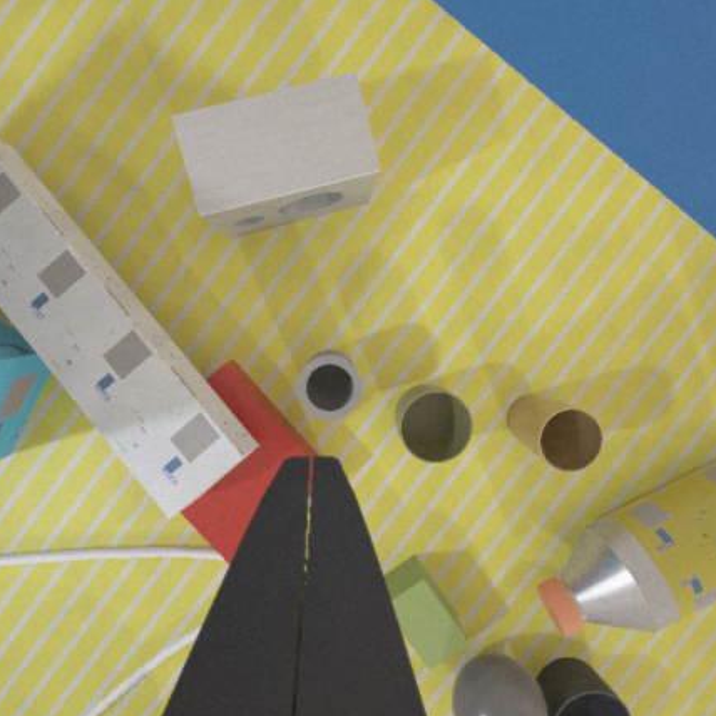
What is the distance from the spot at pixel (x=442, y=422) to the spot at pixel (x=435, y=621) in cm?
~11.8 centimeters
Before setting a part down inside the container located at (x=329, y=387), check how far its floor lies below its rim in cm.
~4.2 centimeters
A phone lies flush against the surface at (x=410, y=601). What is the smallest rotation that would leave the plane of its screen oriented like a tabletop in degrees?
~1°
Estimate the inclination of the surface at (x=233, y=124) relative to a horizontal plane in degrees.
~0°
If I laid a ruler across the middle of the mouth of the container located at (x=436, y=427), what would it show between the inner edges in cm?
~4.0 centimeters
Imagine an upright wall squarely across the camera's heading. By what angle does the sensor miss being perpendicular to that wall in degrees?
~6°
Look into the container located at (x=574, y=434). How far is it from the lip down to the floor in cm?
~5.0 centimeters
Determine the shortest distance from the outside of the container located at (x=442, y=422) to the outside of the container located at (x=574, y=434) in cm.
~3.1 centimeters
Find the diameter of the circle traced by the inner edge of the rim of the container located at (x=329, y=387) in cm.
~2.6 centimeters
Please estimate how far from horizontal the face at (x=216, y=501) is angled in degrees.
~0°
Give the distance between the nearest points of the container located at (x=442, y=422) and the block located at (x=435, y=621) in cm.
~7.3 centimeters
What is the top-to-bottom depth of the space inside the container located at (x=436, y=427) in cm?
~3.5 centimeters
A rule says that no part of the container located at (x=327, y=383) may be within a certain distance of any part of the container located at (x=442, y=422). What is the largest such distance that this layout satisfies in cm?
~2.6 centimeters
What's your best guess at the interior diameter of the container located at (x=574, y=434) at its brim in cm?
~3.4 centimeters
